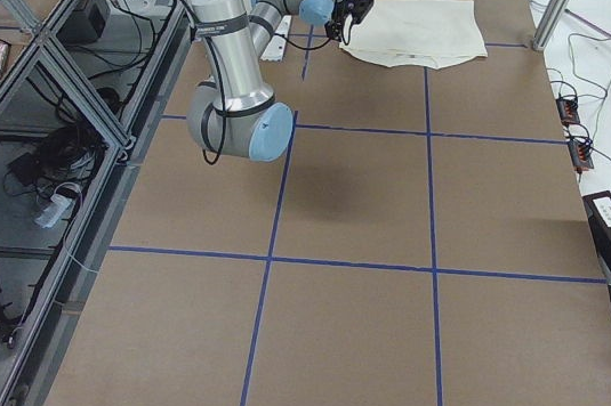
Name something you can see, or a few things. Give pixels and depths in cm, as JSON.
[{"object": "black aluminium frame rail", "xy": [41, 367], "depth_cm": 164.1}, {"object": "black power adapter box", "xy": [82, 26], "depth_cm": 242.4}, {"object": "black orange connector module", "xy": [568, 106], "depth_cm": 137.8}]
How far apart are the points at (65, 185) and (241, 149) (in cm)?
155.5
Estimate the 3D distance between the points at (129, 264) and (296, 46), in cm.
83.1
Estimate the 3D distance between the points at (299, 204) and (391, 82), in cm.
50.8
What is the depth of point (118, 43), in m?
2.499
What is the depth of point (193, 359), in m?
0.898
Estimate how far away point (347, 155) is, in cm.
119.2
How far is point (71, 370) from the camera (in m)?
0.886
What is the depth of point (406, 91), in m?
1.336
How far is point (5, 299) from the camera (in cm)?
166.2
